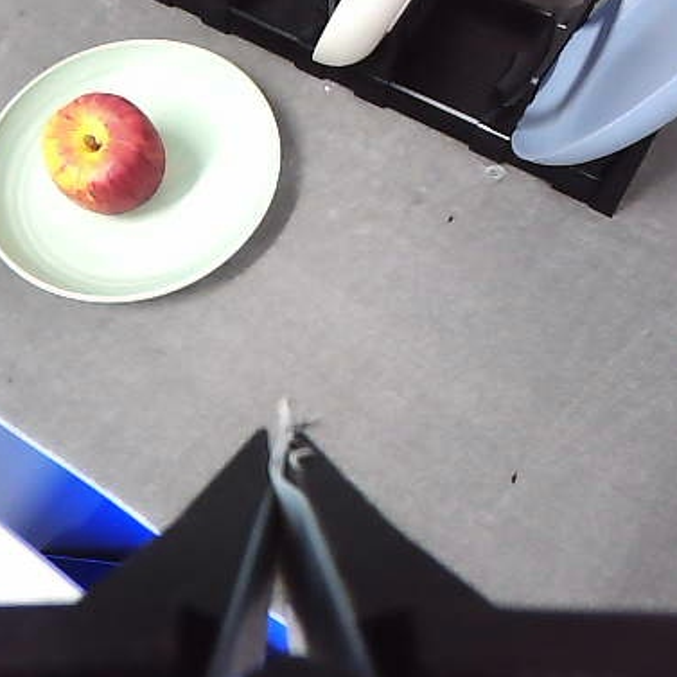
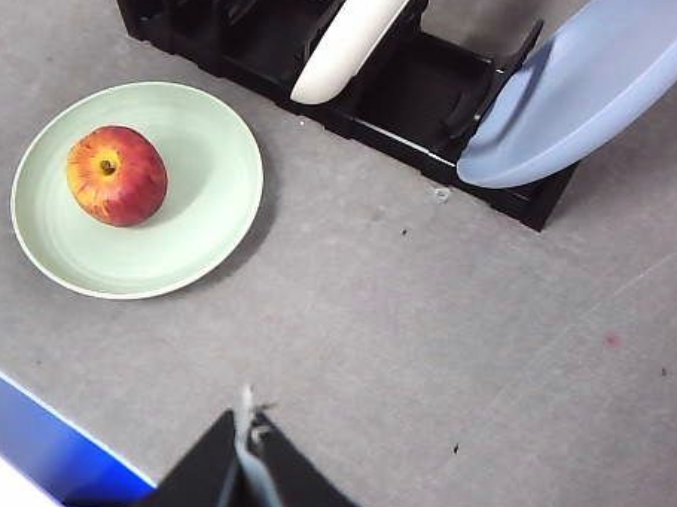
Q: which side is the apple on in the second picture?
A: left
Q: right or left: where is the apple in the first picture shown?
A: left
